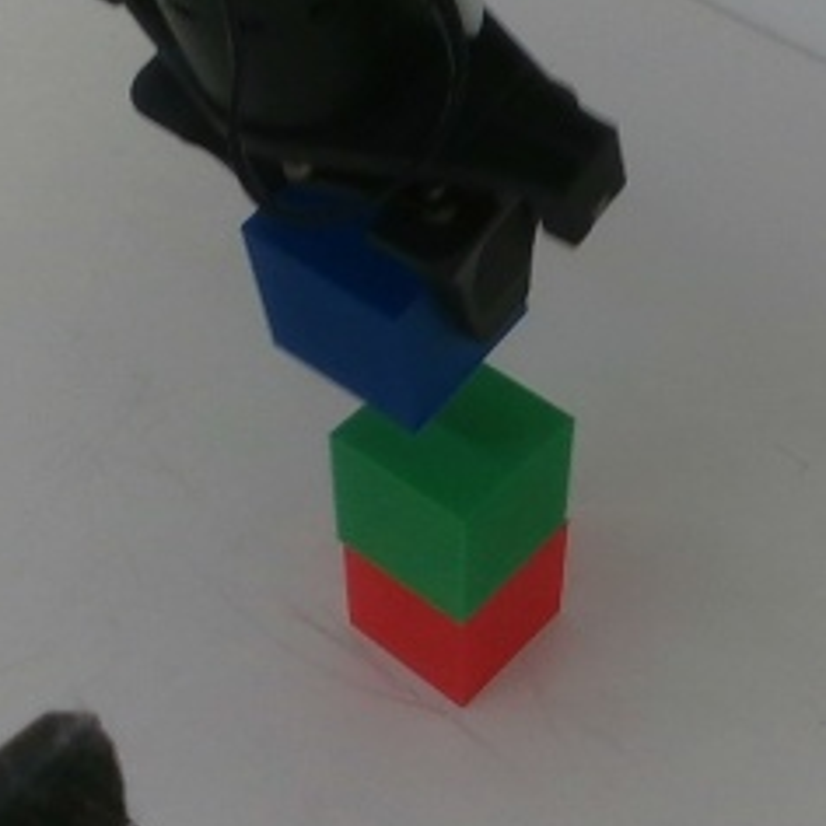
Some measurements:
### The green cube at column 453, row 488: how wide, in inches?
~2.7 in.

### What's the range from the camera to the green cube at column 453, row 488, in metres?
~0.437 m.

